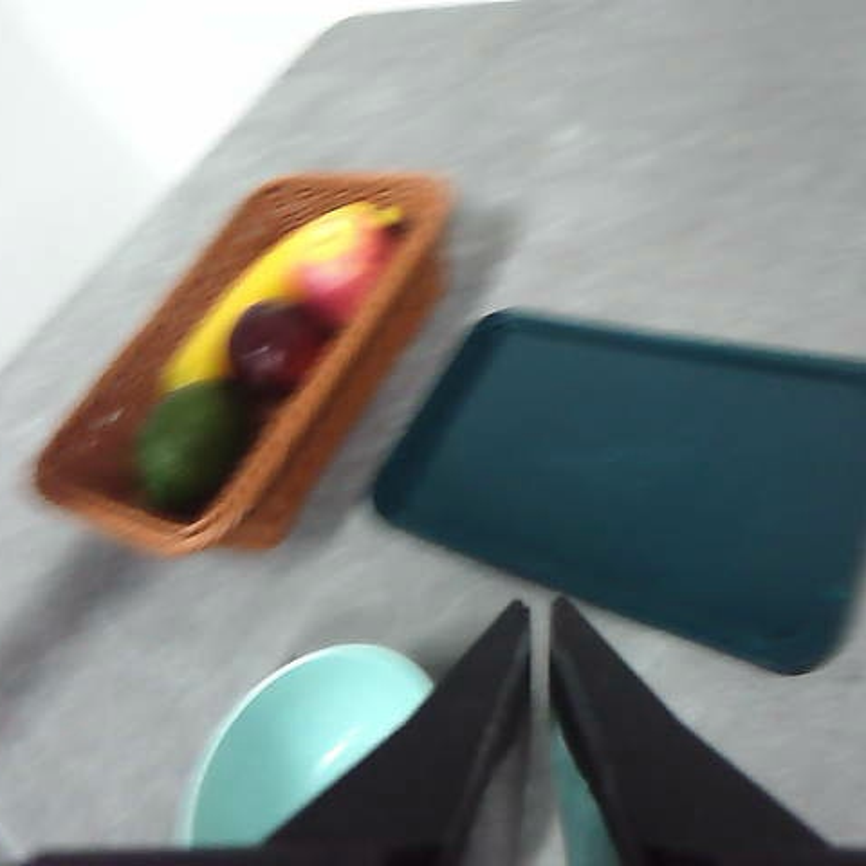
(1) If the apple near (x=345, y=275) were shoved straight away from the avocado near (x=188, y=442), which way would it slide in the camera's view, right or left?
a: left b: right
Solution: b
(2) If a gradient fades the image to black at its bottom edge, which of the avocado near (x=188, y=442) or the apple near (x=345, y=275) would be dimmed more?
a: the apple b: the avocado
Solution: b
(3) Does the dark purple fruit near (x=275, y=343) lie within pixel columns 0 to width / 2?
a: yes b: no
Solution: a
(4) For a person standing where the camera is and facing the same way, which hand, left or right, is farther from the tray near (x=666, y=479)?
a: right b: left
Solution: b
